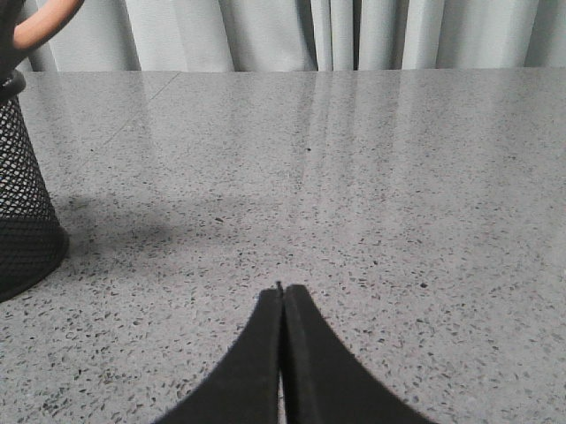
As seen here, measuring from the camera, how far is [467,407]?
0.526 feet

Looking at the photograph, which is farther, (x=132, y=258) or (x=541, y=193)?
(x=541, y=193)

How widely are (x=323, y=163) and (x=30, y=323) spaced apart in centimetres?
21.8

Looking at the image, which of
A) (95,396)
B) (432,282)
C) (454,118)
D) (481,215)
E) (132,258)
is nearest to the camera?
(95,396)

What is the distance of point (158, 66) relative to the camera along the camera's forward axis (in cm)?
59.9

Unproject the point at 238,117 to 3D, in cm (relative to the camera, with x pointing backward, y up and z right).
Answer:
(-43.4, 8.6, -4.8)

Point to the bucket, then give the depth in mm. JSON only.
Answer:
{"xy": [22, 212], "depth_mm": 214}

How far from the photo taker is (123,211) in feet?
0.931

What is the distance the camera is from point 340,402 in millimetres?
65

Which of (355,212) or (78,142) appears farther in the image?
(78,142)

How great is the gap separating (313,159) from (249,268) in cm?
13.9

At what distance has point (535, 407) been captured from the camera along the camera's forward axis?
0.523 ft

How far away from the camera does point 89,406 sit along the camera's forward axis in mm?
165

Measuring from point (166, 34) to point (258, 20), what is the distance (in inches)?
4.93

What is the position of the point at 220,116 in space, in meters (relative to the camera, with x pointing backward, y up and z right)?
(-0.438, 0.088, -0.066)

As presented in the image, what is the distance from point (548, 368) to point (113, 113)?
42.6cm

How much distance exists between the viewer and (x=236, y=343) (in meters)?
0.085

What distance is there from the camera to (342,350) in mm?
81
